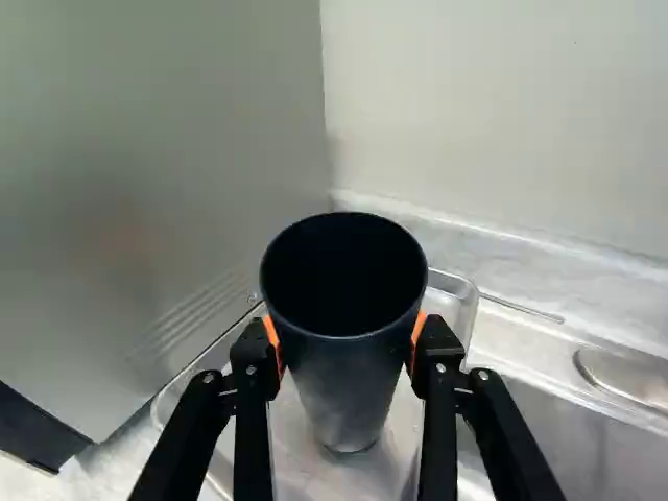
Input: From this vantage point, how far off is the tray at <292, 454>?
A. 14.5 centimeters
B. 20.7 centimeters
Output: B
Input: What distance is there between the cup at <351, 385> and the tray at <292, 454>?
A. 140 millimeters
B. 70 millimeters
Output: A
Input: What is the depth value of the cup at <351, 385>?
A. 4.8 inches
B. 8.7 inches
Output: A
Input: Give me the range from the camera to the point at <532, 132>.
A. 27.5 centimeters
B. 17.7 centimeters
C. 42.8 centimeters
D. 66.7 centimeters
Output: A
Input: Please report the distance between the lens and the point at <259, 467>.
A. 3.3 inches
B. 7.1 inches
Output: A
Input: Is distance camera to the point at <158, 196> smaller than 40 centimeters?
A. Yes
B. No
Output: A
